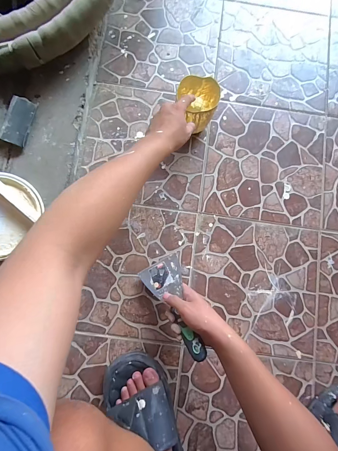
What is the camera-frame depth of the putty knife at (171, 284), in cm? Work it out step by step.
Edges: (146, 268), (206, 358)
Actual span parallel to the image plane: about 21.3 cm
Span in pixels = sqrt((206 - 146)^2 + (358 - 268)^2) = 108 px
Focal length: about 230 px
Depth = focal length * actual span / span in pixels = 230 * 21.3 / 108 = 45.4 cm
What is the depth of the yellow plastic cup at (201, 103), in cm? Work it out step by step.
Edges: (196, 75), (196, 134)
Actual span parallel to the image plane: about 13.1 cm
Span in pixels = 134 - 75 = 59 px
Depth = focal length * actual span / span in pixels = 230 * 13.1 / 59 = 51.1 cm
